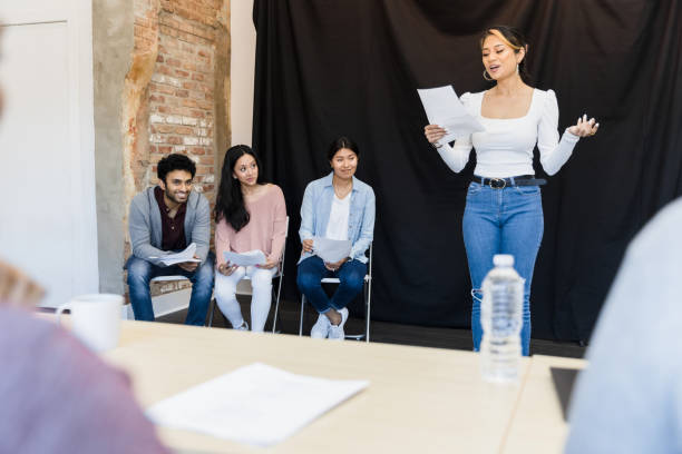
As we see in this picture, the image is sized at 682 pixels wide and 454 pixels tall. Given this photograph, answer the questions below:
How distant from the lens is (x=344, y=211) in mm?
3848

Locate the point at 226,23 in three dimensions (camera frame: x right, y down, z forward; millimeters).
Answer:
(-910, -1621, 4906)

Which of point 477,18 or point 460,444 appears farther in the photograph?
point 477,18

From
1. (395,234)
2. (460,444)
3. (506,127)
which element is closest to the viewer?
(460,444)

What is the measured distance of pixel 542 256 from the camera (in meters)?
3.97

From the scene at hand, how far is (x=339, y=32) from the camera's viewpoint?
4.35m

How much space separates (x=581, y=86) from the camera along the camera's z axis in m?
3.81

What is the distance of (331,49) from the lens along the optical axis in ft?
14.4

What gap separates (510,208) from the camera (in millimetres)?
2631

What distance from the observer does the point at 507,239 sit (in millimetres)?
2662

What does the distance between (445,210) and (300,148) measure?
3.77ft

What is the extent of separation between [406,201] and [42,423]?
13.1 ft

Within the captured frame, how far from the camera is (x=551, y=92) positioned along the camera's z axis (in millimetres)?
2723

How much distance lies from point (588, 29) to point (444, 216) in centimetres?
146

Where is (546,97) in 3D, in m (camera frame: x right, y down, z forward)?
(0.90, -0.57, 2.70)

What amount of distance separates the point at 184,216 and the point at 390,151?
148 centimetres

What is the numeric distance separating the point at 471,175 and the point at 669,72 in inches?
50.8

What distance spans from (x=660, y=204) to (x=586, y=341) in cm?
97

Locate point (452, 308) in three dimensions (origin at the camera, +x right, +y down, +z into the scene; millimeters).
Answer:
(767, 561, 4219)

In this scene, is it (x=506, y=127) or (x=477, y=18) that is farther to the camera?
(x=477, y=18)

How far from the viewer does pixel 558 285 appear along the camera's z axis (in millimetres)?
3965

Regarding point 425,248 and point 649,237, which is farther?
point 425,248

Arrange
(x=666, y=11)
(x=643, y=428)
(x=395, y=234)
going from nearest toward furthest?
(x=643, y=428)
(x=666, y=11)
(x=395, y=234)
